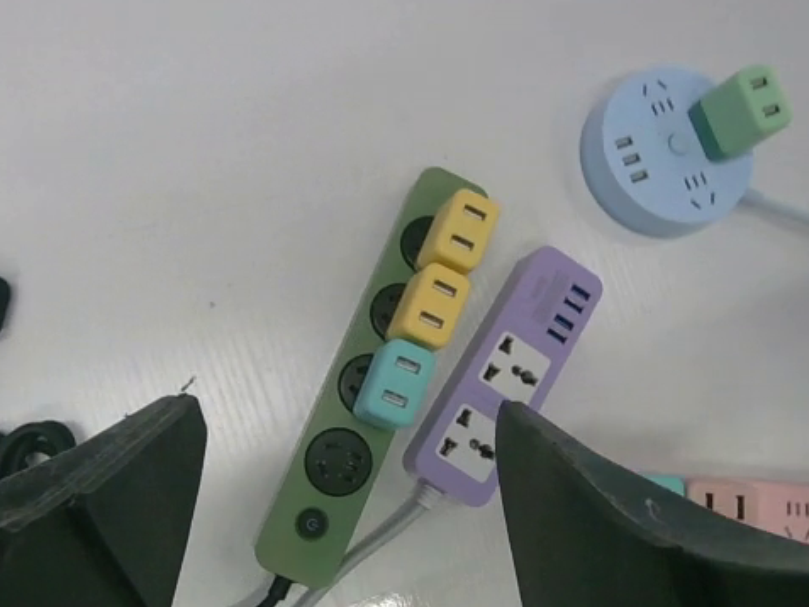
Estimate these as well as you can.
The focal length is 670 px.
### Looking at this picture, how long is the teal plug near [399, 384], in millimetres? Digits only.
44

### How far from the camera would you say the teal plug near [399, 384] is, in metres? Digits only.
0.32

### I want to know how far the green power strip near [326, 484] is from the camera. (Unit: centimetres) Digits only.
36

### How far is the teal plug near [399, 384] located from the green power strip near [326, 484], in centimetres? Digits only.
7

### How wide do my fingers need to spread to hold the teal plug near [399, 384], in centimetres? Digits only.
3

